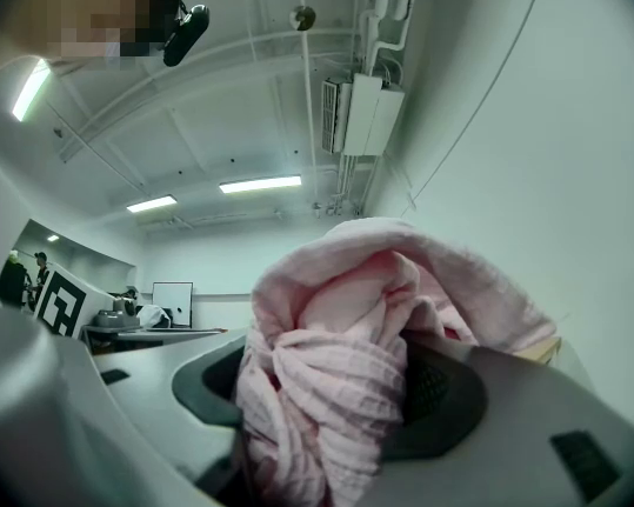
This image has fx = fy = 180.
How much distance separates the camera from the surface at column 194, row 266? Reply in plain English.

I'd estimate 11.7 feet.

Of the surface at column 426, row 197 and the surface at column 258, row 234, which has the smaller depth? Reply in plain English.

It's the surface at column 426, row 197.

Given the surface at column 272, row 224 and the surface at column 374, row 165, return the one farther from the camera. Reply in plain English.

I'd go with the surface at column 272, row 224.

Give me the range from the camera to the surface at column 482, row 209. Reply in plain English.

The depth is 3.1 feet.

